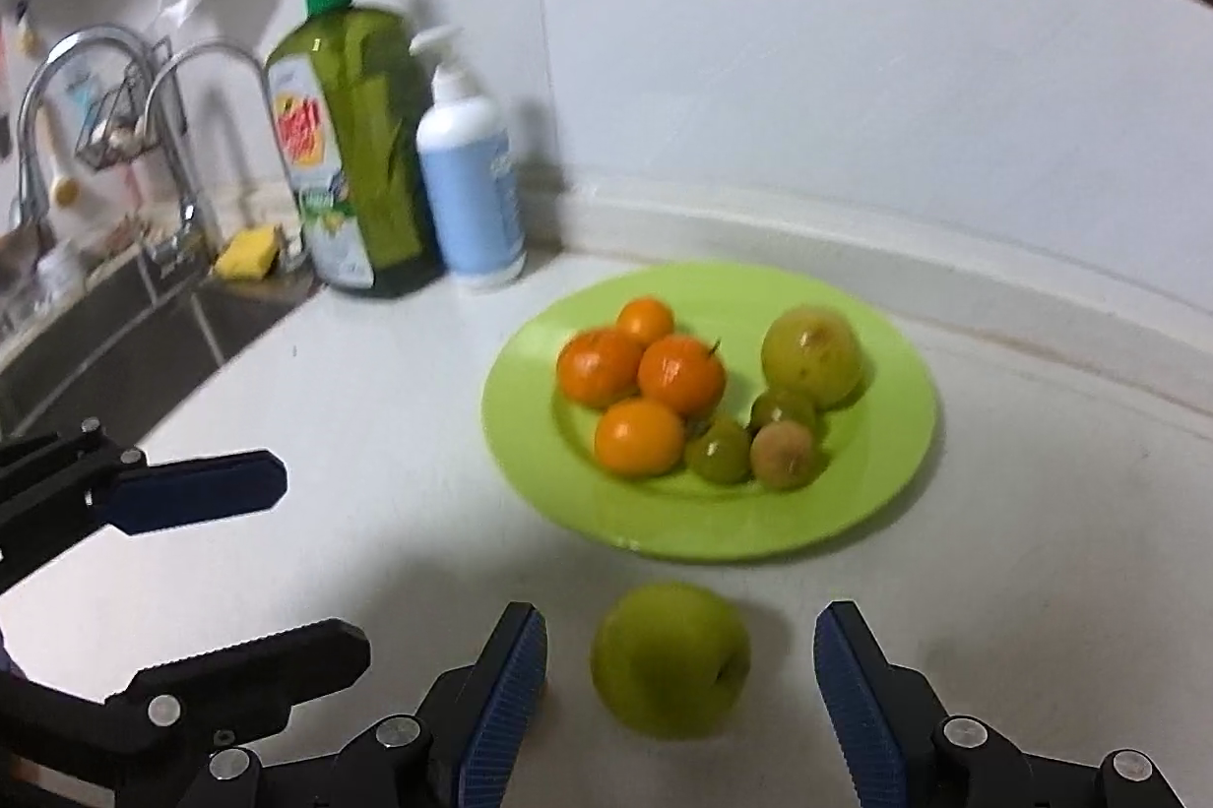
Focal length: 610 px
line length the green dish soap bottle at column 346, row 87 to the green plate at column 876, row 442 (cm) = 38
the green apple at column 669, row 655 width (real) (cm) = 5
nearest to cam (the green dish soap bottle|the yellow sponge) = green dish soap bottle
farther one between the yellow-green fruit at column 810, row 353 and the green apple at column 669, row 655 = yellow-green fruit
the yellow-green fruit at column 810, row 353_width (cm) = 5
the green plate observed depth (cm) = 26
